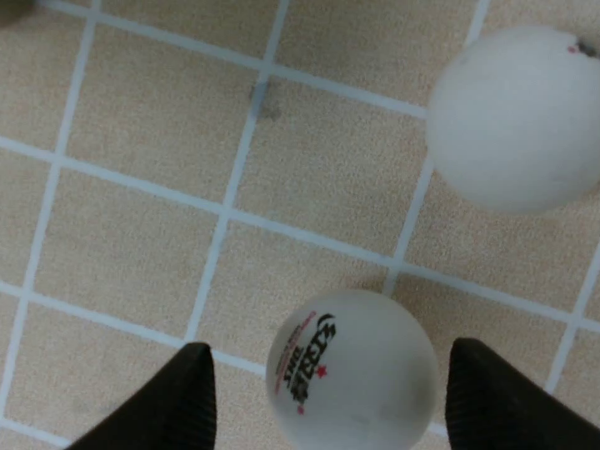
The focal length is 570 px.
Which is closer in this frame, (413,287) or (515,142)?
(515,142)

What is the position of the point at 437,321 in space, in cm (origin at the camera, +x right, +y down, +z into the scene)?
(3.7, 2.6, 15.1)

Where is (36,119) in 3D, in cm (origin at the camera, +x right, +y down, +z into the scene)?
(-7.2, -2.9, 15.7)

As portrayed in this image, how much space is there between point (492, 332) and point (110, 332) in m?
0.105

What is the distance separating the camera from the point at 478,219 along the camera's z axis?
0.483ft

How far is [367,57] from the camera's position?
0.480 ft

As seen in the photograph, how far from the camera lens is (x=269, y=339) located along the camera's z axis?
15.7cm

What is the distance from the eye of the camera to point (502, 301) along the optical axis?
14.9 cm

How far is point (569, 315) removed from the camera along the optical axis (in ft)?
0.482

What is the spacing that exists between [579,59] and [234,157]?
8.4 centimetres

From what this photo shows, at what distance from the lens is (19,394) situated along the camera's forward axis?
16.6 centimetres

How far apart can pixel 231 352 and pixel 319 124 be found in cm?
6.7

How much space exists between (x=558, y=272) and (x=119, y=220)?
0.118 meters

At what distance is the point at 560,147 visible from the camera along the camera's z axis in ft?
0.355

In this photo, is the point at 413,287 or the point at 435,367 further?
the point at 413,287

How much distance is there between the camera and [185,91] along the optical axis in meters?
0.152

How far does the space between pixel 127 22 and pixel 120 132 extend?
29 millimetres

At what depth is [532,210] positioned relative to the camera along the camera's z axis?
4.65 inches

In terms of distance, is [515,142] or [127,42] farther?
[127,42]

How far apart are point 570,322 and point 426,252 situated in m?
0.042

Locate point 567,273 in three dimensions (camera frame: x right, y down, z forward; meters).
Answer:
(0.069, 0.013, 0.146)
